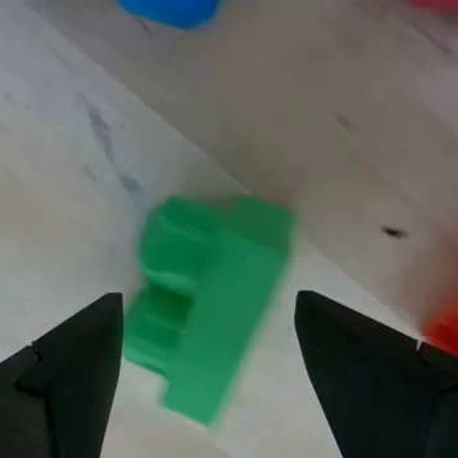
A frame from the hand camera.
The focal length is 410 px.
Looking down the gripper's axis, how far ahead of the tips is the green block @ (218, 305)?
Approximately 5 millimetres.

